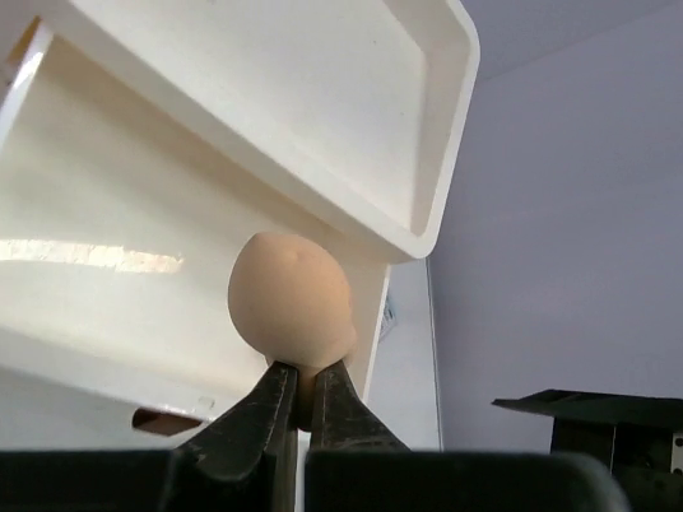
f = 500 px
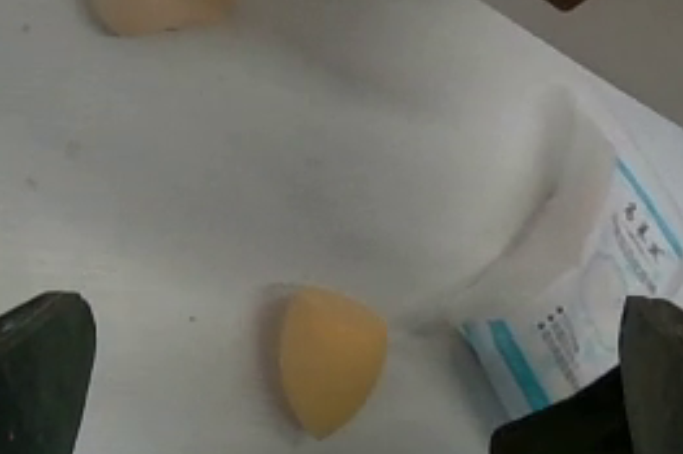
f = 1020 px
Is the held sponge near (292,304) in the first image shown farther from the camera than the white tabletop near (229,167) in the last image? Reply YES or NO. NO
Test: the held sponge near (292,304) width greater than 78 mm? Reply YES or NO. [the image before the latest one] NO
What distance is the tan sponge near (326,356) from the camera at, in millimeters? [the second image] about 370 mm
